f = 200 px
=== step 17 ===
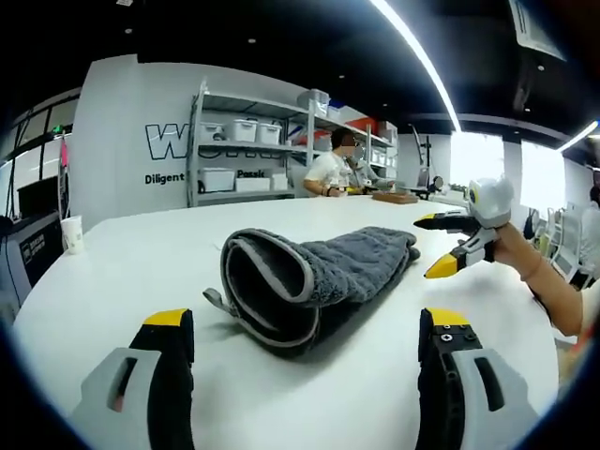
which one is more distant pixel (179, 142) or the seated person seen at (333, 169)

Pixel (179, 142)

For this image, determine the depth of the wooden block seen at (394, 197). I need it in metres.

1.27 metres

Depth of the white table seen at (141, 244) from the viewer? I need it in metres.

0.34 metres

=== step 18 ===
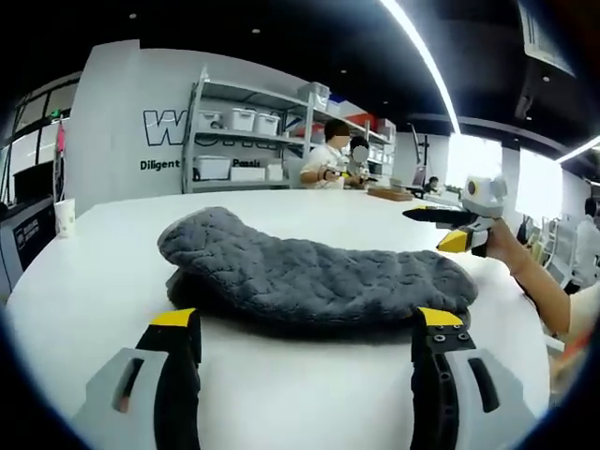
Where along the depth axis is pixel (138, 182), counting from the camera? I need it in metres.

1.72 metres

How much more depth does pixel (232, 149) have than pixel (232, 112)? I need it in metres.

0.72 metres

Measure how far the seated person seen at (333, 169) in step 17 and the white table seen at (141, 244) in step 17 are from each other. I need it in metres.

1.49 metres

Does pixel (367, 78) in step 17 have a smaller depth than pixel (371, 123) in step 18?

Yep

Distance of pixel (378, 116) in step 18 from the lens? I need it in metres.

4.61 metres

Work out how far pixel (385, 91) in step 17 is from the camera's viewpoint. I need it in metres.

3.06 metres

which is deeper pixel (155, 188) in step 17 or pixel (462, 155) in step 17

Pixel (462, 155) in step 17

